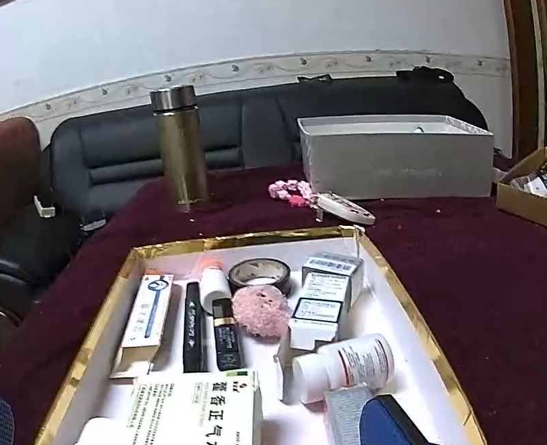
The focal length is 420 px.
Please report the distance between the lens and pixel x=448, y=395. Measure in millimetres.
206 millimeters
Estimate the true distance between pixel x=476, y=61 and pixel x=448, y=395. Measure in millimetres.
1989 millimeters
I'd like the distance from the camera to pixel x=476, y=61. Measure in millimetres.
1742 millimeters
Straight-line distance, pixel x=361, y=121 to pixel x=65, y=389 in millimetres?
661 millimeters
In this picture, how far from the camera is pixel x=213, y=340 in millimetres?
309 millimeters
